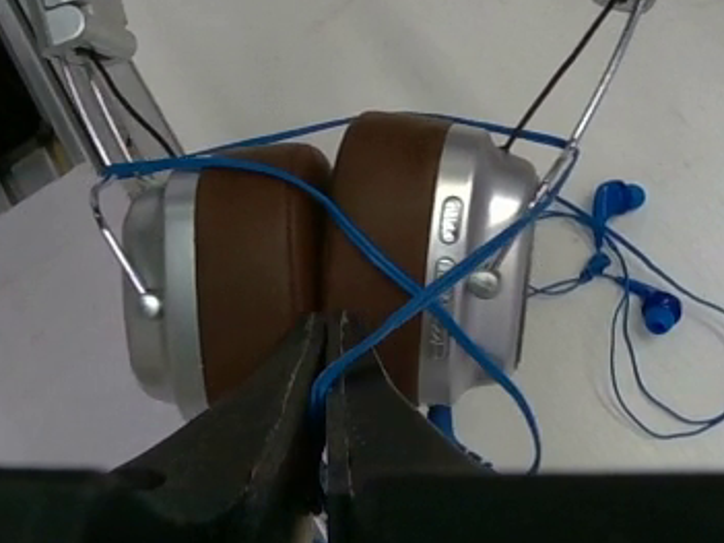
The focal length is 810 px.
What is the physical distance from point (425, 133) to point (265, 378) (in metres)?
0.086

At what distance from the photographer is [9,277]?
410mm

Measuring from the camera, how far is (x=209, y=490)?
0.239 ft

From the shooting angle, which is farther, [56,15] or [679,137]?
[679,137]

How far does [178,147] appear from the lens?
0.416 meters

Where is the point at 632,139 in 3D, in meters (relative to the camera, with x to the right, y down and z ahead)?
(0.127, -0.062, 0.378)

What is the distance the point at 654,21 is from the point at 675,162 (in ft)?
0.245

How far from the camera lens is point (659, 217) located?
0.366 m

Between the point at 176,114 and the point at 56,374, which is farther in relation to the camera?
the point at 176,114

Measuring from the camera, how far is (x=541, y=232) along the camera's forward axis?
373mm

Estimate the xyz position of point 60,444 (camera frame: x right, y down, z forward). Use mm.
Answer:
(-141, 81, 381)

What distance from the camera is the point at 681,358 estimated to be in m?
0.349

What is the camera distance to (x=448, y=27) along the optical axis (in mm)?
409

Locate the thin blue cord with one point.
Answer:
(415, 300)

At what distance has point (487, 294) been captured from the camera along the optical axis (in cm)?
17.4

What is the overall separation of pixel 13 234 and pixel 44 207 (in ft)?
0.068

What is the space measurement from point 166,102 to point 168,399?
273 millimetres

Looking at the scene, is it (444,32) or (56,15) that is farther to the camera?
(444,32)
